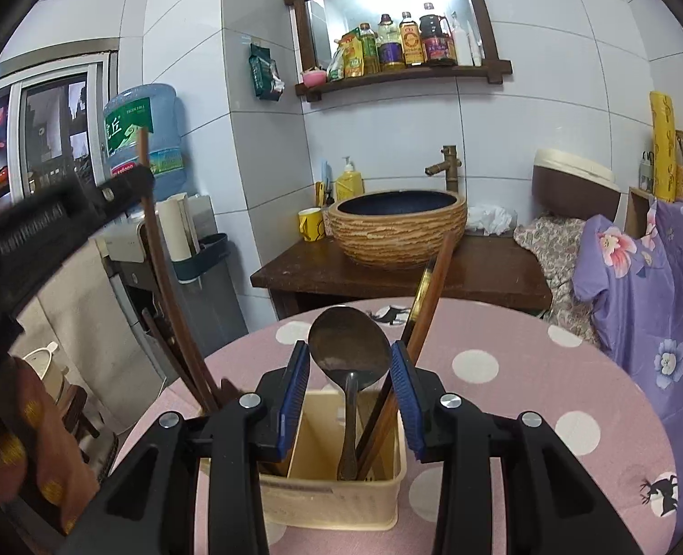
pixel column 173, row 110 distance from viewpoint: 25.2 inches
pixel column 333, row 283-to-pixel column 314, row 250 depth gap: 8.8 inches
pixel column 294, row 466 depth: 5.8 inches
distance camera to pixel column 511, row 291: 19.8 inches
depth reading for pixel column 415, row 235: 23.1 inches
